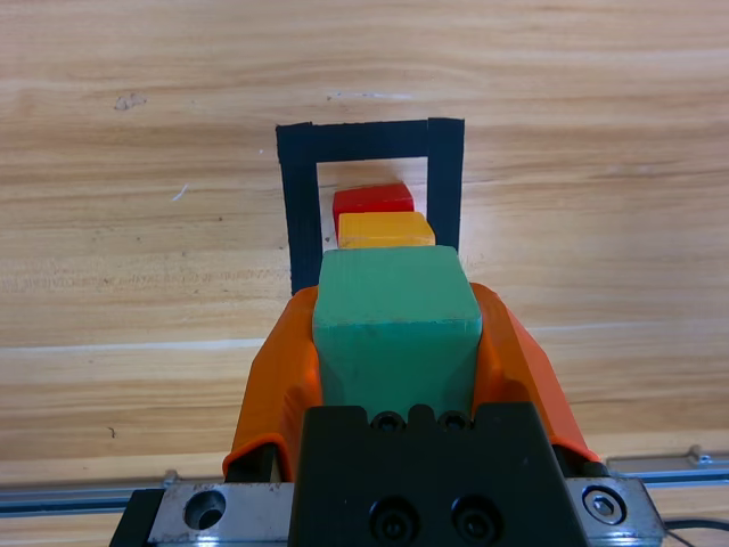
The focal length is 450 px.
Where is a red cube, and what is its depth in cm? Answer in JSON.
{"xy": [388, 198], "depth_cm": 23.8}
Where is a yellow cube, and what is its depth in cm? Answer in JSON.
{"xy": [362, 230], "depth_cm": 18.6}
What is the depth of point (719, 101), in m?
0.243
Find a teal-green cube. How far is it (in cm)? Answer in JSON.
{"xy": [395, 312], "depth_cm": 11.2}
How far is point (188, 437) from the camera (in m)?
0.318
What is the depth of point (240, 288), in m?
0.278
